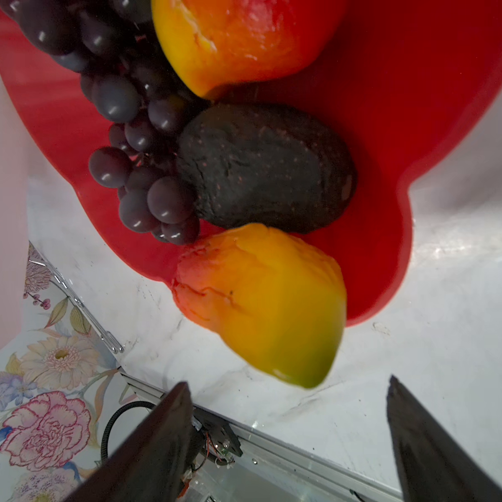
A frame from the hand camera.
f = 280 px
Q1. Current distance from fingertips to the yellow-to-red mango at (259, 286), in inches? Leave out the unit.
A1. 1.6

